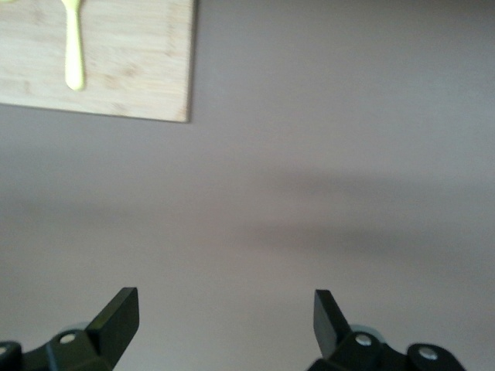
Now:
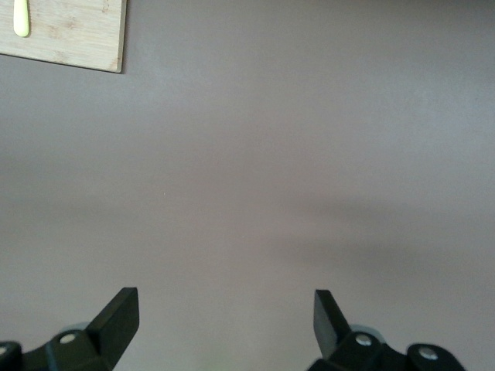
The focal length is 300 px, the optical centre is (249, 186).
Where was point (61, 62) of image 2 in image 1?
[120, 115]
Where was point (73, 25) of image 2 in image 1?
[134, 72]
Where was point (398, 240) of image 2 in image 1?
out of view
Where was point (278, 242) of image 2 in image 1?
[372, 303]
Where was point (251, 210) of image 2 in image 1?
[341, 269]
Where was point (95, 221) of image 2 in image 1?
[161, 287]
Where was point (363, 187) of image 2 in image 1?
[476, 238]
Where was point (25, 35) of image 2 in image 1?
[79, 88]
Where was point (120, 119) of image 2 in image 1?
[187, 174]
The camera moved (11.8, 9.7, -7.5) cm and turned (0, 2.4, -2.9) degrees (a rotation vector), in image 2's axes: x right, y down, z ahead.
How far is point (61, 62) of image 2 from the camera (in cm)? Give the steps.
Same point in image 1: (120, 115)
Lens distortion: small
With the camera's turn undone = (120, 115) rotated by (0, -2.4, 2.9) degrees = (109, 107)
Disparity in x = 109 - 61 = 48 px
Pixels from centre = 109 - 249 = -140 px
Depth = (focal length * move right - pixels from centre * move ahead) / disparity = (300 * 11.8 - (-140) * (-7.5)) / 48 = (3540 - 1050) / 48 = 2490 / 48 = 51.9 cm
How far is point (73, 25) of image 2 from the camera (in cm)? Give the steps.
Same point in image 1: (134, 72)
Lens distortion: small
With the camera's turn undone = (134, 72) rotated by (0, -2.4, 2.9) degrees = (125, 64)
Disparity in x = 125 - 73 = 52 px
Pixels from centre = 125 - 249 = -124 px
Depth = (focal length * move right - pixels from centre * move ahead) / disparity = (300 * 11.8 - (-124) * (-7.5)) / 52 = (3540 - 930) / 52 = 2610 / 52 = 50.2 cm
